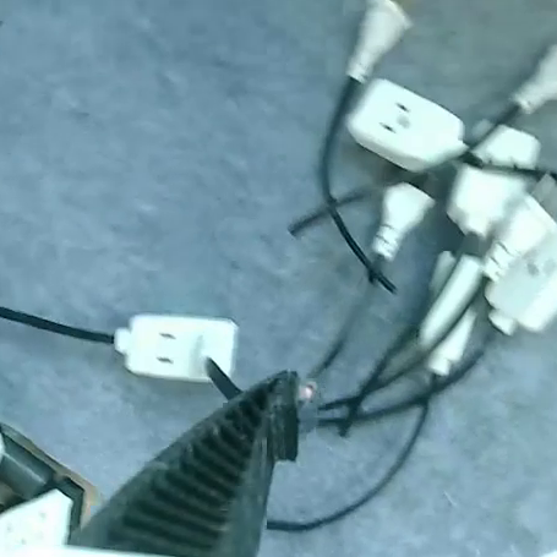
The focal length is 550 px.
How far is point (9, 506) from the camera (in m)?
0.282
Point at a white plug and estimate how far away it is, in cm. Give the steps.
Location: (171, 348)
Endpoints: (115, 344), (232, 351)
Size in pixels = √((232 − 115)² + (351 − 344)²) = 117 px
True size ≈ 5.9 cm
Distance = focal length × true size / size in pixels = 550 × 5.9 / 117 = 27.7 cm
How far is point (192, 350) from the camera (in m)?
0.270
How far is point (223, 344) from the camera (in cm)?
27.1
